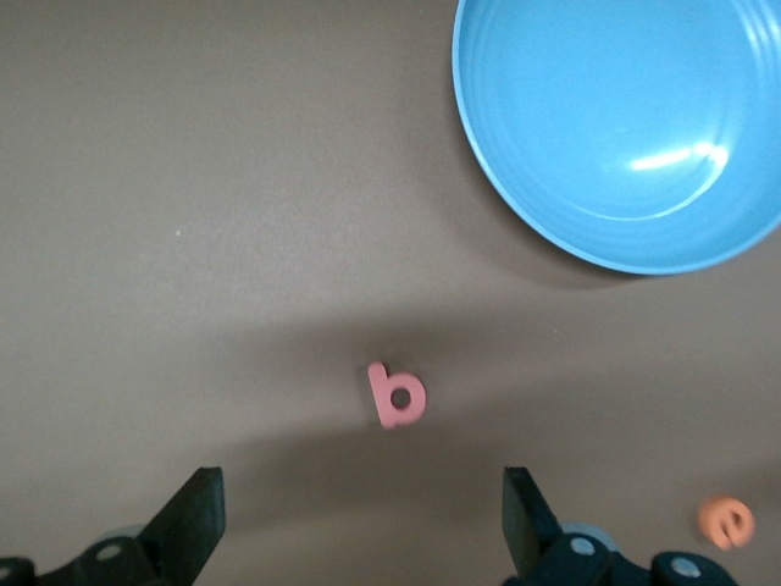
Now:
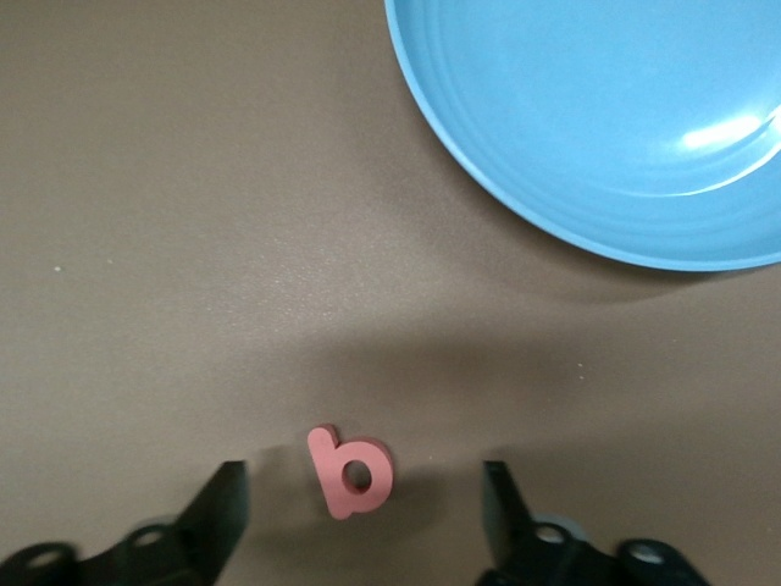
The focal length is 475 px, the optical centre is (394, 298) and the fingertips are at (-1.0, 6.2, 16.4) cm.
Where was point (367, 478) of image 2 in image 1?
[408, 399]
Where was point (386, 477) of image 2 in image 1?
[421, 401]
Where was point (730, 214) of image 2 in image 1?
[661, 235]
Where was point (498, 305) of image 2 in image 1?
[503, 285]
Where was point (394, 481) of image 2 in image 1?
[426, 403]
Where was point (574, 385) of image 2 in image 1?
[550, 344]
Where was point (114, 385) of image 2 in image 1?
[220, 325]
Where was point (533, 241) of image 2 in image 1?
[530, 241]
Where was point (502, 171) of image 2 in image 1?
[516, 190]
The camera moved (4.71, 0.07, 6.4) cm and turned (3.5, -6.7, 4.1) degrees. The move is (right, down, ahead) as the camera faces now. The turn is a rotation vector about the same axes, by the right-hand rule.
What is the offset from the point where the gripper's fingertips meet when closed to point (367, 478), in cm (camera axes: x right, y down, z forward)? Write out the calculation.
In image 1: (408, 399)
Lens distortion: small
Without the rotation = (408, 399) rotated by (-3.5, 6.7, -4.1) degrees = (473, 428)
Disparity in x = 473 − 367 = 106 px
Pixels from centre = 473 − 394 = 79 px
Depth = (focal length × move right − pixels from centre × move ahead) ÷ disparity = (475 × 4.71 − 79 × 6.4) ÷ 106 = (2237.25 − 505.6) ÷ 106 = 1731.65 ÷ 106 = 16.3 cm
Right of the camera = (x − centre x) × depth ÷ focal length = (367 − 394) × 16.3 ÷ 475 = -0.9 cm
Down from the camera = (y − centre y) × depth ÷ focal length = (478 − 298) × 16.3 ÷ 475 = 6.2 cm
From the fingertips = (right, down, depth) − fingertips = (-0.9, 6.2, 16.3) − (-1.0, 6.2, 16.4) = (0.1, 0.0, -0.1) cm
Between the fingers? yes
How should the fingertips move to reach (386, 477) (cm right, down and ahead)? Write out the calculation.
In image 1: (421, 401)
Lens distortion: small
Without the rotation = (421, 401) rotated by (-3.5, 6.7, -4.1) degrees = (487, 429)
Disparity in x = 487 − 386 = 101 px
Pixels from centre = 487 − 394 = 93 px
Depth = (focal length × move right − pixels from centre × move ahead) ÷ disparity = (475 × 4.71 − 93 × 6.4) ÷ 101 = (2237.25 − 595.2) ÷ 101 = 1642.05 ÷ 101 = 16.3 cm
Right of the camera = (x − centre x) × depth ÷ focal length = (386 − 394) × 16.3 ÷ 475 = -0.3 cm
Down from the camera = (y − centre y) × depth ÷ focal length = (477 − 298) × 16.3 ÷ 475 = 6.1 cm
From the fingertips = (right, down, depth) − fingertips = (-0.3, 6.1, 16.3) − (-1.0, 6.2, 16.4) = (0.7, -0.1, -0.1) cm
Between the fingers? yes
